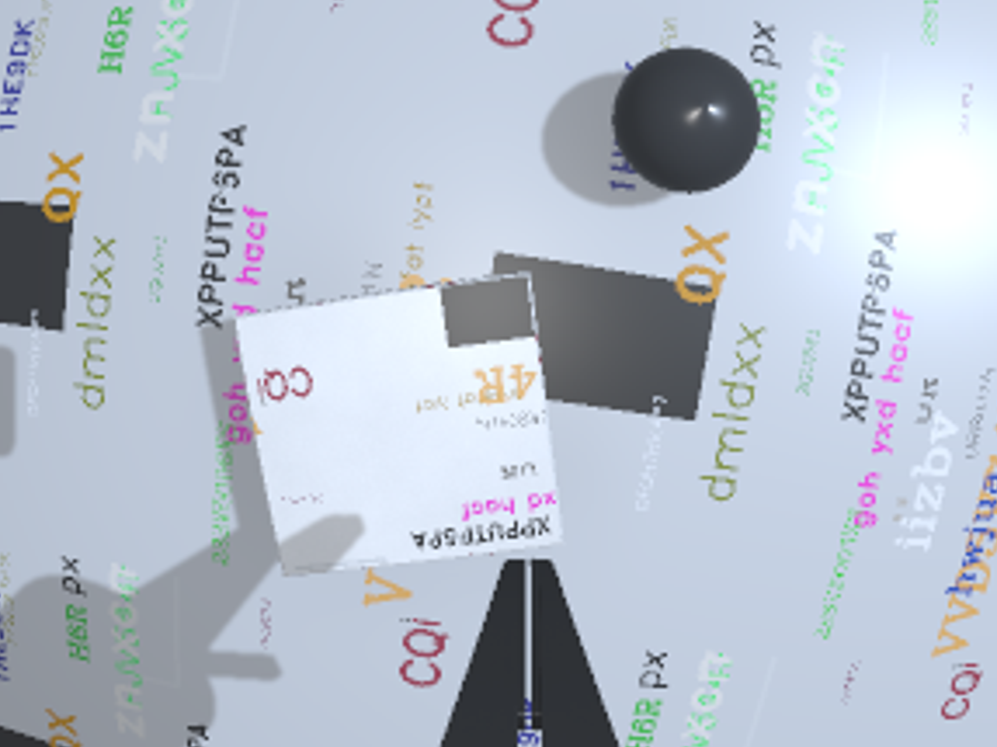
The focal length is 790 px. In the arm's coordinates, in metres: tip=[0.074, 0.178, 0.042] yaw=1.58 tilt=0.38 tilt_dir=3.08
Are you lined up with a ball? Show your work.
Ball: pixel (686, 119)
Spot straight below the gripper: (520, 477)
Offset right in the image ≈ 0.044 m
Offset up in the image ≈ 0.098 m
Image right, in the arm's axes = (cos(yaw), sin(yaw)) = (cos(1.58), sin(1.58)) = (-0.009, 1.000)
Image up, in the arm's axes = (-sin(yaw), cos(yaw)) = (-1.000, -0.009)
Move = offset right × image right + offset up × image up = 0.044 × (-0.009, 1.000) + 0.098 × (-1.000, -0.009) = (-0.098, 0.043) m
Target = tip + move = (0.074, 0.178) + (-0.098, 0.043) = (-0.024, 0.221) m
Distance to move = √((-0.098)² + 0.043²) = 0.107 m
Lined up (within 0.02 m)? 0.107 ≥ 0.02, so no
